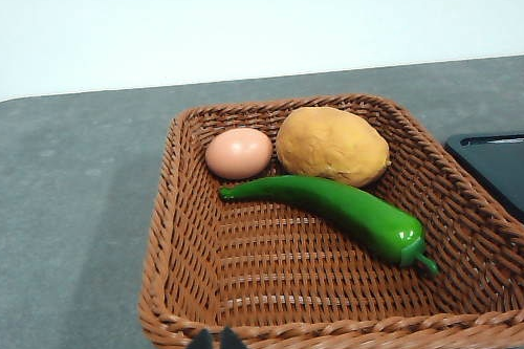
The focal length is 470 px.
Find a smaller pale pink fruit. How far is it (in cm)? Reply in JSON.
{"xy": [240, 153], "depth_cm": 39.7}
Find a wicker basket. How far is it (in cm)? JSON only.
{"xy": [187, 279], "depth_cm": 26.5}
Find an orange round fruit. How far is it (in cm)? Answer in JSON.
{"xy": [331, 145], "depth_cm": 35.9}
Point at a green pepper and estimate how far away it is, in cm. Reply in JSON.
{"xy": [345, 209], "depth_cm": 32.0}
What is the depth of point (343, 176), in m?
0.36
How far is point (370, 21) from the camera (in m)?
0.67
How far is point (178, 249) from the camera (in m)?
0.27
